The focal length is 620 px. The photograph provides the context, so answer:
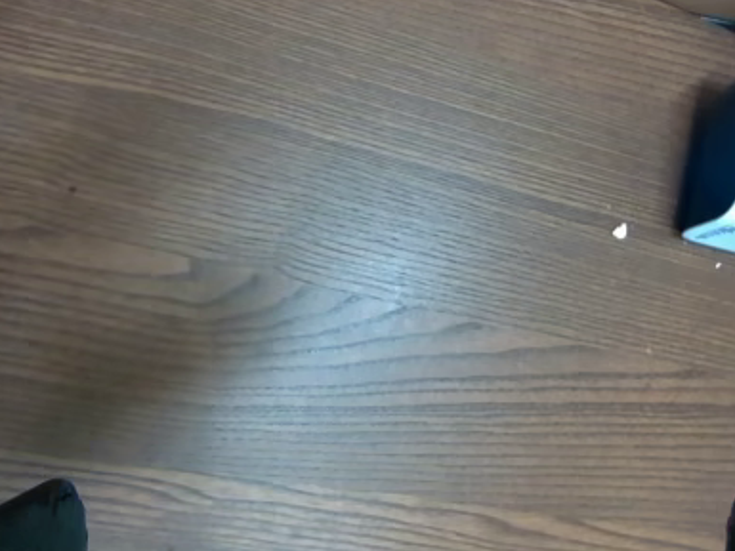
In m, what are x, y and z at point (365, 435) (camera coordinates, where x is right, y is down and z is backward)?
(-0.001, 0.101, -0.387)

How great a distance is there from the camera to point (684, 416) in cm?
44.3

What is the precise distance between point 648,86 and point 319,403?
0.320 metres

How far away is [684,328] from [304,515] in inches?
11.83

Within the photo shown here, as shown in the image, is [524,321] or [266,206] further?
[524,321]

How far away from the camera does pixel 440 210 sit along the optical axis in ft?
1.313

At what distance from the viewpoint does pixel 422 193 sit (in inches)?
15.65

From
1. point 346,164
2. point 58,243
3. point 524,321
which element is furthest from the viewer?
point 524,321

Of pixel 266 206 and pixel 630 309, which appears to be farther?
pixel 630 309

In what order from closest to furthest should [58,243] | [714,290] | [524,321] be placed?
1. [58,243]
2. [524,321]
3. [714,290]

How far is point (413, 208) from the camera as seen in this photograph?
39.6 cm

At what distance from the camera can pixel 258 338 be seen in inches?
14.67

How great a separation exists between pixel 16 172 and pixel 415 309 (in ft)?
0.783

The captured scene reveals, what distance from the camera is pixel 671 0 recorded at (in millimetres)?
443

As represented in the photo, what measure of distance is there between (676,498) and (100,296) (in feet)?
1.371

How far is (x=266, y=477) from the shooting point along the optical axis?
373 millimetres

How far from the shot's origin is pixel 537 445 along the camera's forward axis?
1.360ft

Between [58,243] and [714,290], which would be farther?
[714,290]

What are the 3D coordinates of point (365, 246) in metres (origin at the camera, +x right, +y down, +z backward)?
(-0.001, -0.018, -0.389)

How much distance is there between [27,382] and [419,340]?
22.5cm

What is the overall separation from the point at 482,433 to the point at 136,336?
224mm

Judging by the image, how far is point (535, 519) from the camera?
0.414 meters

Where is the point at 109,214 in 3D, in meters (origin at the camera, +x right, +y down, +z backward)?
(-0.143, -0.034, -0.355)
